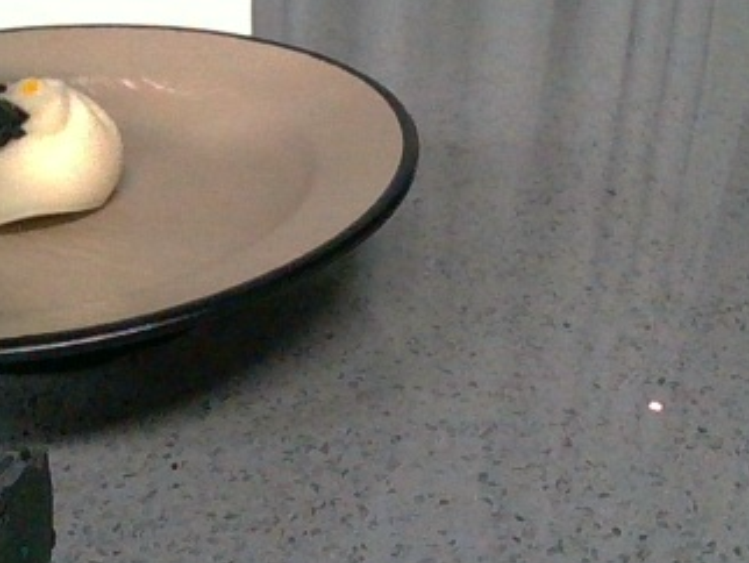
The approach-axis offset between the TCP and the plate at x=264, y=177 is 20.3 centimeters.
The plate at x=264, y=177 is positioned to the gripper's left.
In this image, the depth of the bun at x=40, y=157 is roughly 26.2 centimeters.
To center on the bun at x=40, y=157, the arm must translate left.
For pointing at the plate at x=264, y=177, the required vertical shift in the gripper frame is down.
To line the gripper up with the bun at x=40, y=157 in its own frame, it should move 9.1 centimeters to the left and 3.4 centimeters down.
